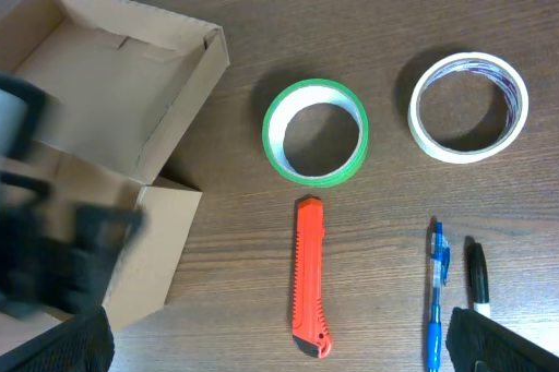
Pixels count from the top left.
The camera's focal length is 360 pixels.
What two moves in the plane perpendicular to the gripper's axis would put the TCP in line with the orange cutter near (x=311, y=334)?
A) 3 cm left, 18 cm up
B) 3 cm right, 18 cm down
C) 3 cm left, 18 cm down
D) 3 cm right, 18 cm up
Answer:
B
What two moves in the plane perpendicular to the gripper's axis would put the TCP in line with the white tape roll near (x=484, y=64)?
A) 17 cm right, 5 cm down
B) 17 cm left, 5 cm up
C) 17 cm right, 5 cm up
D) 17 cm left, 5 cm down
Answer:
C
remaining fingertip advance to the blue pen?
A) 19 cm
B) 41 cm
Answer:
A
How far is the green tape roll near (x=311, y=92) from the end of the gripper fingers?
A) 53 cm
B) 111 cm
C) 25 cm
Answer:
C
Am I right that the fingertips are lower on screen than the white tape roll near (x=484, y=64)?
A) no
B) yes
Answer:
B
